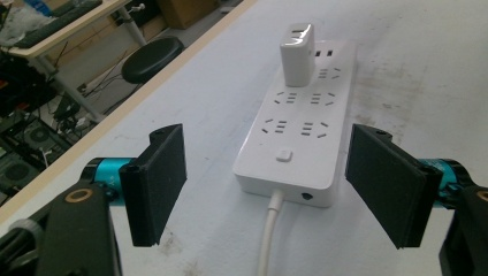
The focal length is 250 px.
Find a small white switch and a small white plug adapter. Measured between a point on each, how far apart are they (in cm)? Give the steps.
Small white switch: pixel (283, 155), depth ≈ 21.2 cm
Small white plug adapter: pixel (297, 46), depth ≈ 24.2 cm
Gap across the image ≈ 10.6 cm
Depth gap = 24.2 − 21.2 = 3.0 cm
Total distance = √(gap across the image² + depth gap²) = √(10.6² + 3.0²) = 11.0 cm
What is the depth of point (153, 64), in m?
1.057
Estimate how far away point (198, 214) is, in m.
0.234
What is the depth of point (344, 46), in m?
0.300
